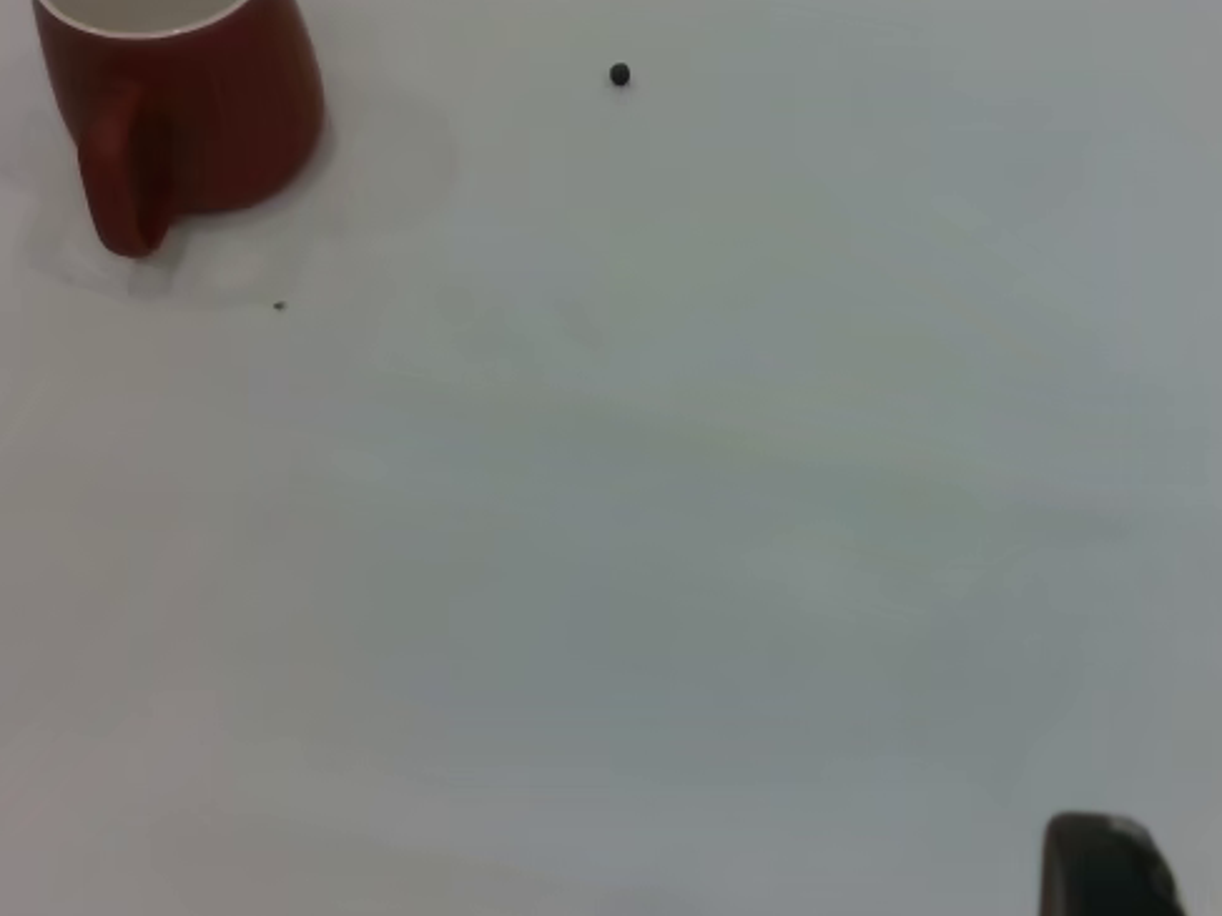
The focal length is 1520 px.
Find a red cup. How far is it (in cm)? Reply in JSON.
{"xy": [181, 63], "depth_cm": 51.7}
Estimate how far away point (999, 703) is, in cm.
48.5
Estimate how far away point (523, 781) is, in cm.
46.6
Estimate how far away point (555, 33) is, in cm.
63.6
